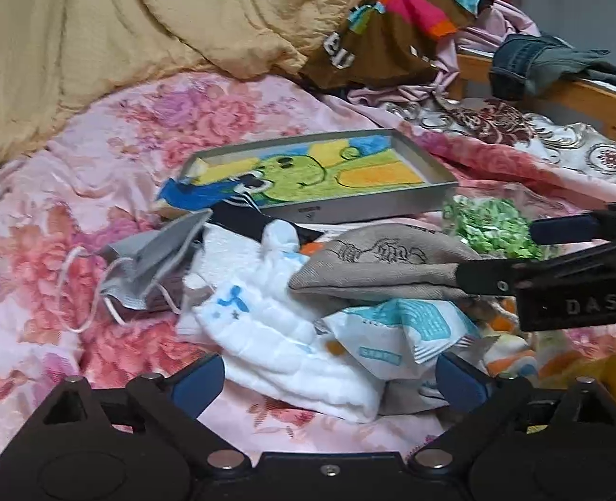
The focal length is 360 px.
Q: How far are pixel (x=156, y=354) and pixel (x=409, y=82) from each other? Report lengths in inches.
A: The estimated distance from pixel (x=409, y=82) to pixel (x=156, y=354) is 27.4 inches.
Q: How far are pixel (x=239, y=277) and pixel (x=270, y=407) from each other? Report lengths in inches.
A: The estimated distance from pixel (x=270, y=407) to pixel (x=239, y=277) is 3.5 inches.
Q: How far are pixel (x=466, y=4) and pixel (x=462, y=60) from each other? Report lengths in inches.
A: The estimated distance from pixel (x=462, y=60) to pixel (x=466, y=4) is 5.7 inches.
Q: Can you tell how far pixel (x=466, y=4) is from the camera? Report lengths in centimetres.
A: The estimated depth of pixel (x=466, y=4) from the camera is 60.1 centimetres.
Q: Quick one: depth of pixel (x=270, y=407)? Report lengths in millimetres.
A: The z-distance from the camera to pixel (x=270, y=407) is 206 millimetres.
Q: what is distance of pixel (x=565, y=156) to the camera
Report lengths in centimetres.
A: The distance between the lens and pixel (x=565, y=156) is 41.6 centimetres.
